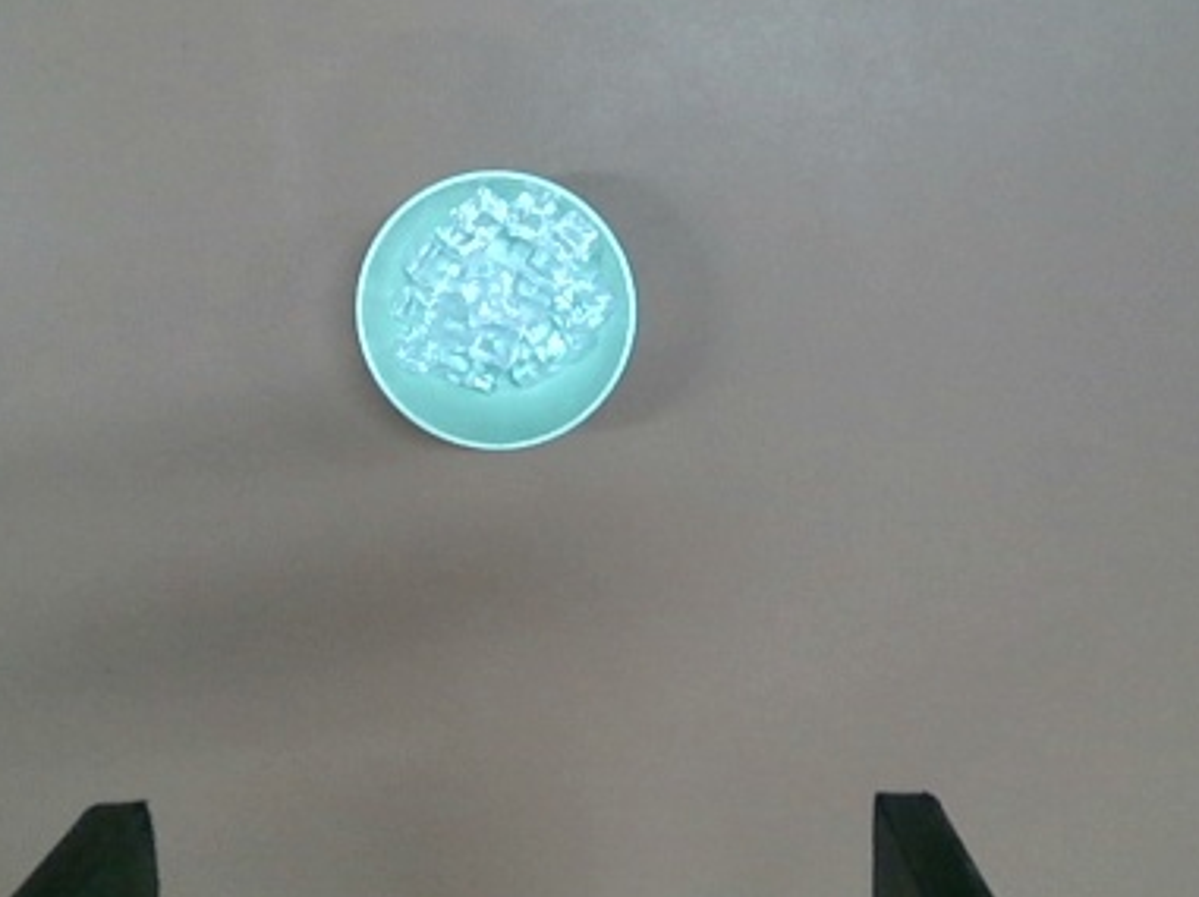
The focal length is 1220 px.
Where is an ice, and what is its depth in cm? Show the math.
Position in the image: (498, 294)
Edges: (474, 392), (541, 192)
Size in pixels = √((541 - 474)² + (392 - 192)²) = 211 px
Actual size ≈ 10.7 cm
Depth = focal length × actual size / size in pixels = 1220 × 10.7 / 211 = 61.9 cm
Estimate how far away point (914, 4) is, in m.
0.609
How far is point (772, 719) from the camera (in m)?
0.667
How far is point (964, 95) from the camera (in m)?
0.616
